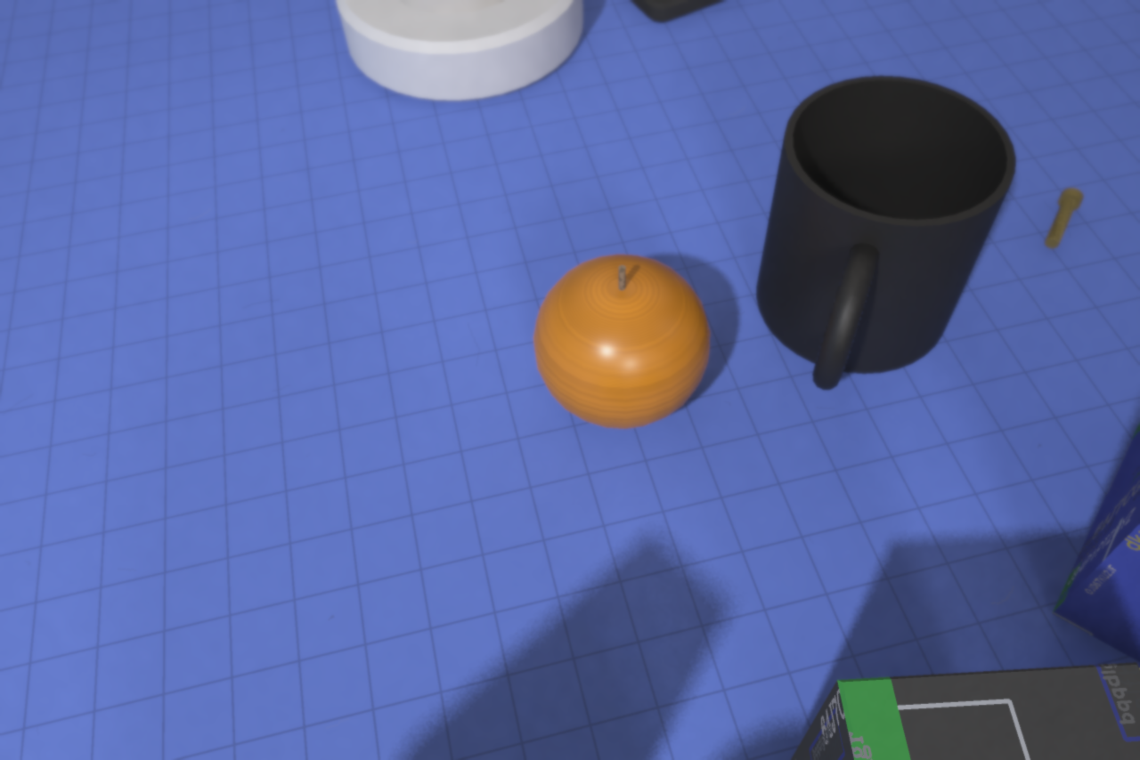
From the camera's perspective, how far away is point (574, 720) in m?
0.301

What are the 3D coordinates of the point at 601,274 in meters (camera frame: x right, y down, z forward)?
(0.011, -0.037, 0.333)

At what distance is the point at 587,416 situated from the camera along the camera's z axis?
0.341m

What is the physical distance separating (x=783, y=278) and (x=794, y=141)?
0.051 m

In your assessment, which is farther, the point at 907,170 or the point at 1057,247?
the point at 1057,247

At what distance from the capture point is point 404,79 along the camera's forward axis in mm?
476

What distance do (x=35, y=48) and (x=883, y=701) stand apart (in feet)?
1.801

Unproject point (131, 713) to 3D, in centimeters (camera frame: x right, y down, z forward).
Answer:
(-14.3, 10.9, 30.8)

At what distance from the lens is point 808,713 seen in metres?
0.300

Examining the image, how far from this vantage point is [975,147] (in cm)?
34.9

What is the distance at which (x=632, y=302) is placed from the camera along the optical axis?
32.4 cm

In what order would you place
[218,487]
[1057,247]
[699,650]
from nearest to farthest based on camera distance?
1. [699,650]
2. [218,487]
3. [1057,247]

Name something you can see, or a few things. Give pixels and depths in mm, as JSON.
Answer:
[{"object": "bolt", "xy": [1063, 215], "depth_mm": 412}]

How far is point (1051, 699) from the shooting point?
0.203 m

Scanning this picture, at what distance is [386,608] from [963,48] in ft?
1.329

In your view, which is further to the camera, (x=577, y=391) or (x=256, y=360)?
(x=256, y=360)

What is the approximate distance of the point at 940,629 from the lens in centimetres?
31.4

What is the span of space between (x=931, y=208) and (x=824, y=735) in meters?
0.240
